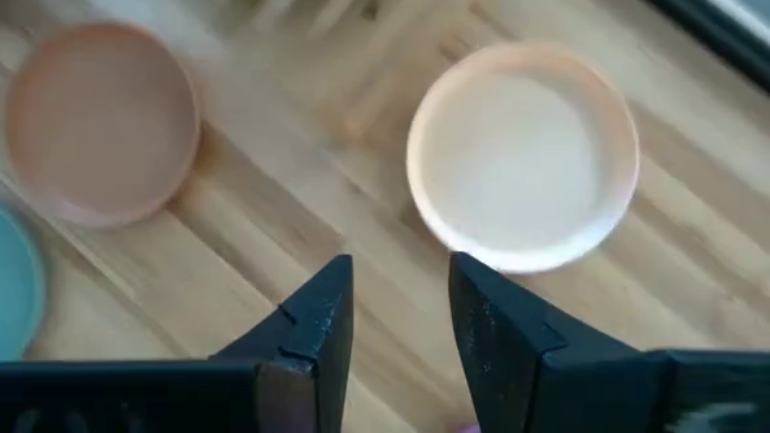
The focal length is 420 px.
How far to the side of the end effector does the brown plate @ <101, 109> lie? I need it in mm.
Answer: Left 259 mm
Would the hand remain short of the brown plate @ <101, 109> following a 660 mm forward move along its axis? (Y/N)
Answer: N
